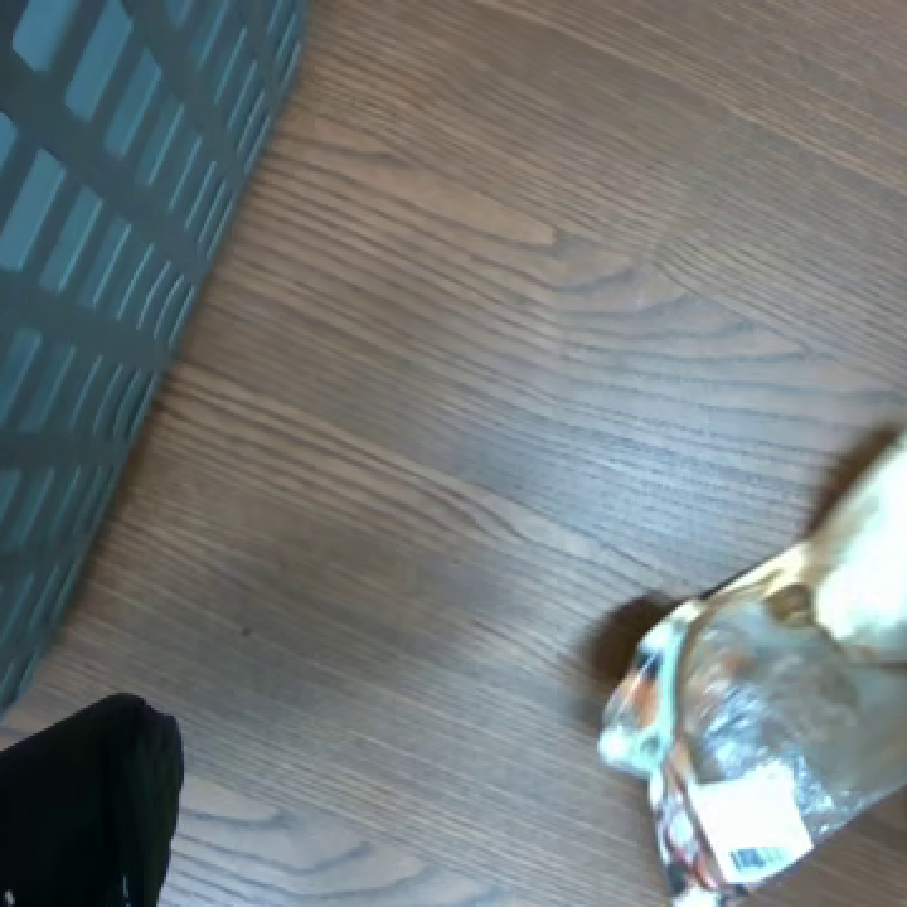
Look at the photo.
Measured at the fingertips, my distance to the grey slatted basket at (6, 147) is 16 cm.
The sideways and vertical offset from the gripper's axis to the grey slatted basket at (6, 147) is 11 cm left and 6 cm up.
